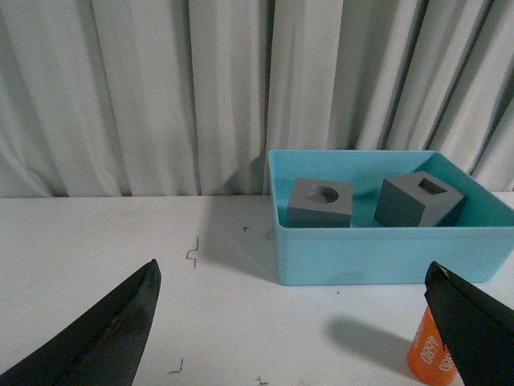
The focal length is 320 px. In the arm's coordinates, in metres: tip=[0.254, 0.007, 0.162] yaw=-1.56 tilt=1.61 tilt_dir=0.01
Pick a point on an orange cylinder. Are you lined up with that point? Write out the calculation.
Orange cylinder: pixel (430, 354)
Where the gripper would land if it went straight down: below the picture
Offset right in the picture ≈ 0.167 m
Offset up in the picture ≈ 0.120 m
Picture right, in the arm's axes = (cos(yaw), sin(yaw)) = (cos(-1.56), sin(-1.56)) = (0.011, -1.000)
Picture up, in the arm's axes = (-sin(yaw), cos(yaw)) = (1.000, 0.011)
Move = offset right × picture right + offset up × picture up = 0.167 × (0.011, -1.000) + 0.120 × (1.000, 0.011) = (0.122, -0.166) m
New position = tip + move = (0.254, 0.007) + (0.122, -0.166) = (0.376, -0.159) m
Distance to move = √(0.122² + (-0.166)²) = 0.206 m
Lined up (within 0.02 m)? 0.206 ≥ 0.02, so no
